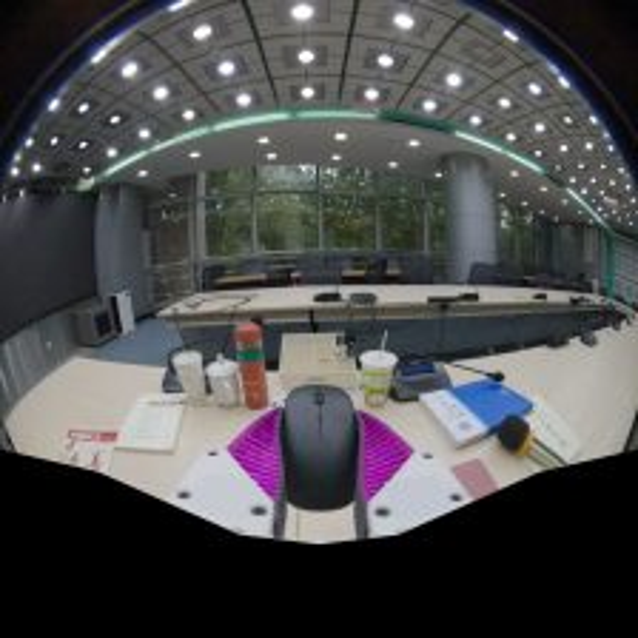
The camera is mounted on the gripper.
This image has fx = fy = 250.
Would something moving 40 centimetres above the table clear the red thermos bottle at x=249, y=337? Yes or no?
yes
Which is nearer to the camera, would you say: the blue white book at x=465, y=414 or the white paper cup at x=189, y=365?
the blue white book
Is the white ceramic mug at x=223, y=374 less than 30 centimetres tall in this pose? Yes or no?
yes
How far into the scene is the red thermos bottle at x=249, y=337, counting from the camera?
roughly 57.2 centimetres
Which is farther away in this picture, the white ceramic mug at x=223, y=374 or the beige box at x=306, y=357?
the beige box
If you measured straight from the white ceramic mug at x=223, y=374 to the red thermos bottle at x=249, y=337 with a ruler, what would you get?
roughly 12.1 centimetres
